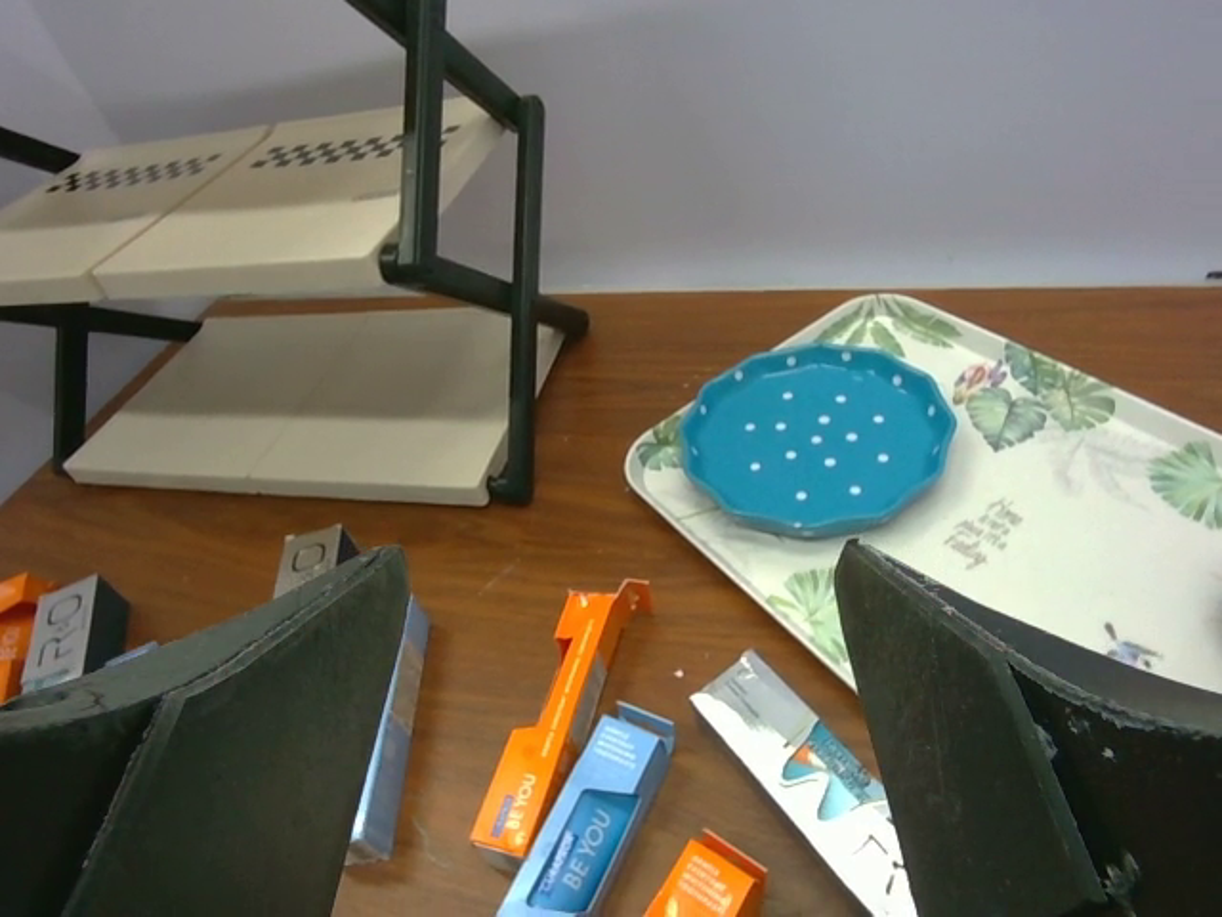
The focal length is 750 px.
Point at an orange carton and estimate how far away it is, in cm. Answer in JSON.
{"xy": [541, 753], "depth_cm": 41.1}
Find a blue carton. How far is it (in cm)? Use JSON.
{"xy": [569, 868], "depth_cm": 37.6}
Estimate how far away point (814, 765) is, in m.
0.37
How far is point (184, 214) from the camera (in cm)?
55.8
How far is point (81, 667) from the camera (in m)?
0.52
